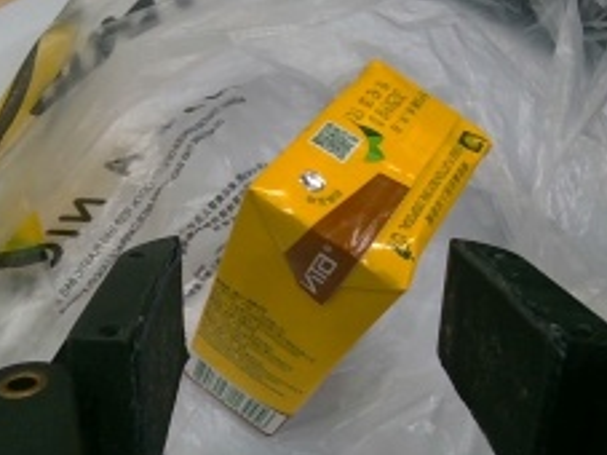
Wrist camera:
How wide does the hand have to open to take the carton?
about 3.9 cm
